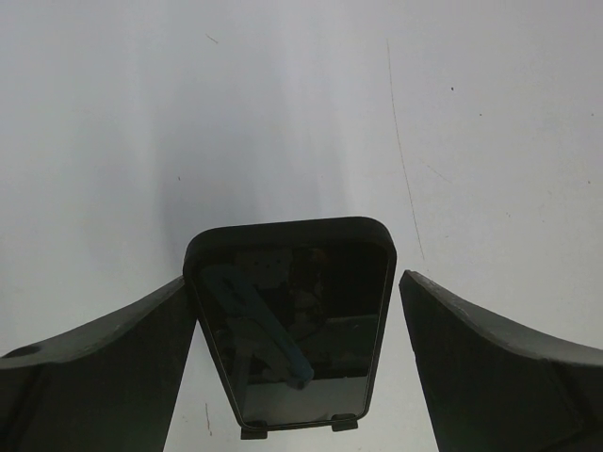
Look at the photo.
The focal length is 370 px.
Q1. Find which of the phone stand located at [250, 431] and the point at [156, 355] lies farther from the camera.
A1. the phone stand located at [250, 431]

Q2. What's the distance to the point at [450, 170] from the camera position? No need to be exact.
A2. roughly 12 inches

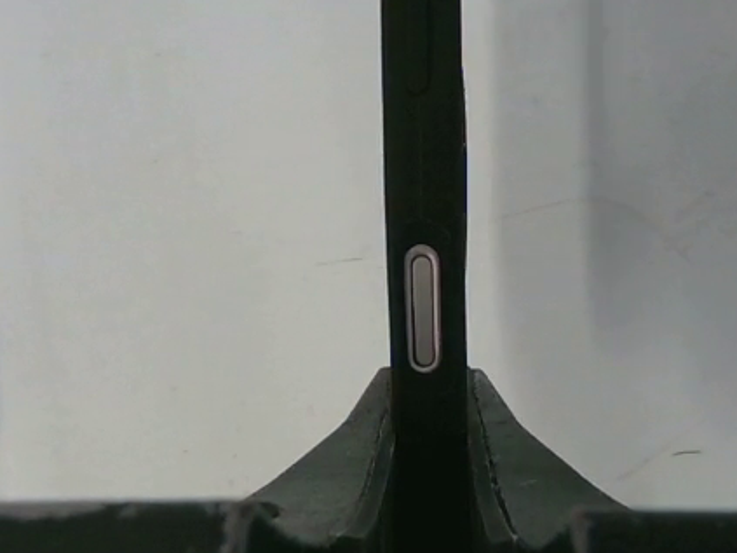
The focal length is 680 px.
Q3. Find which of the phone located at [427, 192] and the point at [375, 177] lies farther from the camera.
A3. the point at [375, 177]

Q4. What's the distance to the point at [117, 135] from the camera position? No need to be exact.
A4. roughly 17 inches

